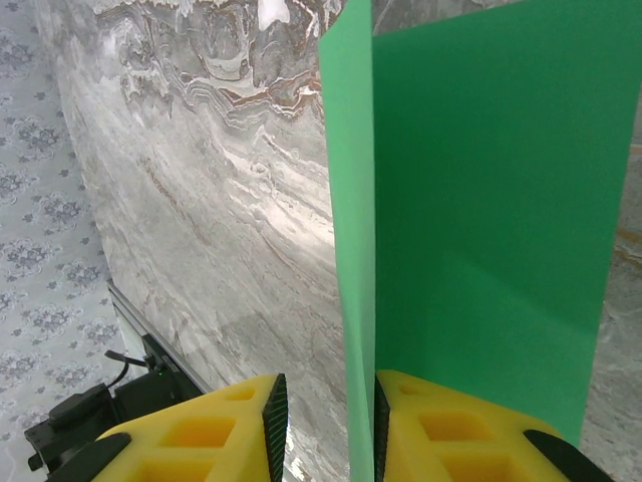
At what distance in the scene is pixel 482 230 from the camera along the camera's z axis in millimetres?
111

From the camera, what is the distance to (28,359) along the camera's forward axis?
63.9 centimetres

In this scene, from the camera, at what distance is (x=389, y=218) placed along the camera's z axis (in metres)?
0.135

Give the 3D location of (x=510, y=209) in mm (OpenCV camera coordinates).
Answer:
(49, -8, 103)

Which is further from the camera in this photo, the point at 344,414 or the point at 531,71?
the point at 344,414

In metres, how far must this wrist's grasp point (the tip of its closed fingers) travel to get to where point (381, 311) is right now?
0.062

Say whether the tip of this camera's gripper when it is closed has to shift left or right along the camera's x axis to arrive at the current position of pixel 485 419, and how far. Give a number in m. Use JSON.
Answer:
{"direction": "right", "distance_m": 0.027}

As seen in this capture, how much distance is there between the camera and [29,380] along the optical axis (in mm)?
646

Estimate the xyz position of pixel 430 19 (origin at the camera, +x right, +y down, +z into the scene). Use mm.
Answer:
(30, -61, 107)

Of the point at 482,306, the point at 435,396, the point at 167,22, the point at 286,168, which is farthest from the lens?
the point at 167,22

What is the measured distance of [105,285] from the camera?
69.6 centimetres

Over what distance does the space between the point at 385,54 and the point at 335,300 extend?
0.105m

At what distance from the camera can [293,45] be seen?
5.96 inches

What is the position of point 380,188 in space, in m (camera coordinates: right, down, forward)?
(0.020, -0.018, 0.133)

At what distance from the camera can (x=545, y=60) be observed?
0.285 ft

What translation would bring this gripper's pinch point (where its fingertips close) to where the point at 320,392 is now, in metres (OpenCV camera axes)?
(-0.002, 0.048, 0.123)

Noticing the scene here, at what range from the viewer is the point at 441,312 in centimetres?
13.0

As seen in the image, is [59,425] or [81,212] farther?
[81,212]

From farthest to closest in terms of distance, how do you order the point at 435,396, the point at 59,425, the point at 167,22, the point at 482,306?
1. the point at 59,425
2. the point at 167,22
3. the point at 482,306
4. the point at 435,396

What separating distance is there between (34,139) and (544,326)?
2.341 feet

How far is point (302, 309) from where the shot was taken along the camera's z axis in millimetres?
205

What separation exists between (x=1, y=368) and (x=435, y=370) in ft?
2.445

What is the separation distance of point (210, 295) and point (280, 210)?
5.61 inches

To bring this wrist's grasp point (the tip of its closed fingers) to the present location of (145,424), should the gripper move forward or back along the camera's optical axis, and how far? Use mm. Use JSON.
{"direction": "back", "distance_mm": 26}

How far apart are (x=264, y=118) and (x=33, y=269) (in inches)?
24.56

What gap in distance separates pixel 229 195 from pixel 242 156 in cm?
3.4
